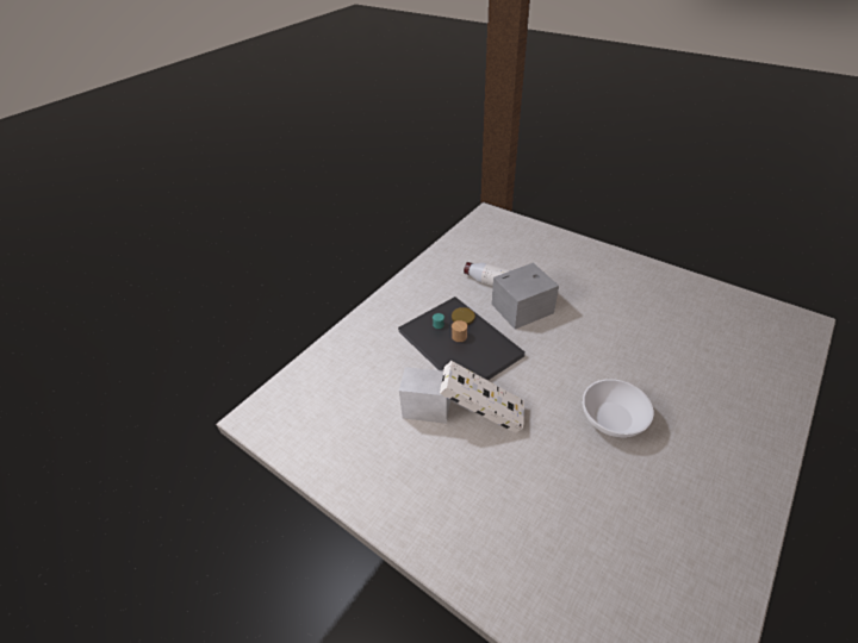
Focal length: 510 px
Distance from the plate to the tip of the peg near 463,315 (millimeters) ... 8
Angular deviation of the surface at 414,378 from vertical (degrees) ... 90
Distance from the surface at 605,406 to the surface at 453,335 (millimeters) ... 314
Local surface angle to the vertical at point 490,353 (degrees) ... 90
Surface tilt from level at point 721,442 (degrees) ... 0
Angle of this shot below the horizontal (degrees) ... 44
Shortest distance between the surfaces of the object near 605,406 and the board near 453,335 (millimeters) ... 145
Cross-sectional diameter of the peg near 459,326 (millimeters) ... 30
